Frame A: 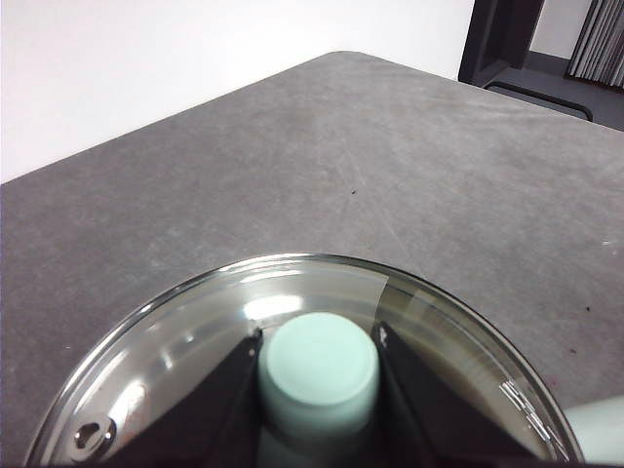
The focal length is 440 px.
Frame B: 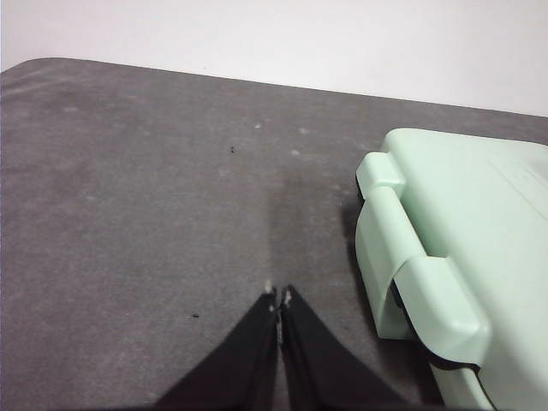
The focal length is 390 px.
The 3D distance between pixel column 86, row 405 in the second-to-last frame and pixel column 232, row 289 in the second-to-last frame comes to 0.061 m.
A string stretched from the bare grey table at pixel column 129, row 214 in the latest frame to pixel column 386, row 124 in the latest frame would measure 0.411 m.
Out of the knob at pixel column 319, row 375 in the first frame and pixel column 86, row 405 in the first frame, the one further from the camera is pixel column 86, row 405 in the first frame.
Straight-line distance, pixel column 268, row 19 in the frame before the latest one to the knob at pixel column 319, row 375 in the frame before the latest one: 0.667 m.
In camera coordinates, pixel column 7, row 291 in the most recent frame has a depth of 0.251 m.
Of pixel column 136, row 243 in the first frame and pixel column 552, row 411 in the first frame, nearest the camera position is pixel column 552, row 411 in the first frame.
